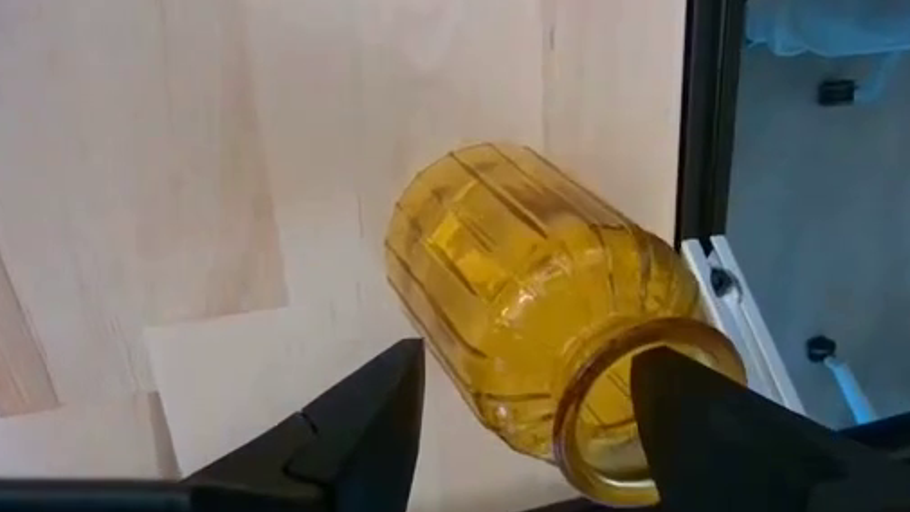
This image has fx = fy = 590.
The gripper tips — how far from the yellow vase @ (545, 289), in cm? 1.5 cm.
